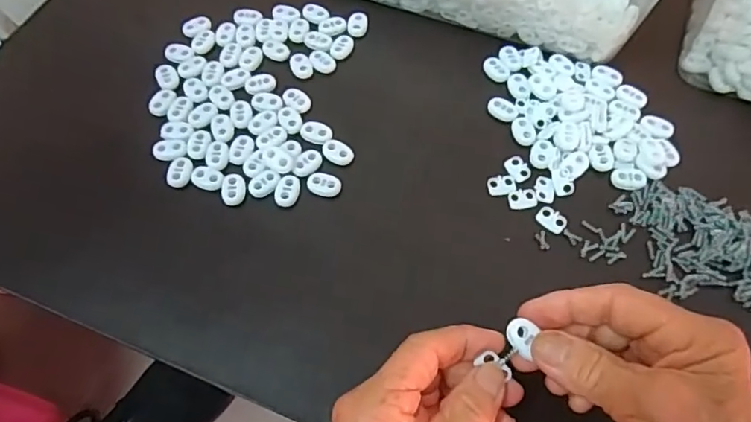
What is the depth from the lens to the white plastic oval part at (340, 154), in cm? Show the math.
Edges: (322, 145), (353, 160)
Real size across the view ≈ 2.3 cm
Apparent size = √((353 - 322)² + (160 - 145)²) = 34 px
Focal length ≈ 530 px
Depth = focal length · real size / apparent size = 530 · 2.3 / 34 = 35.9 cm
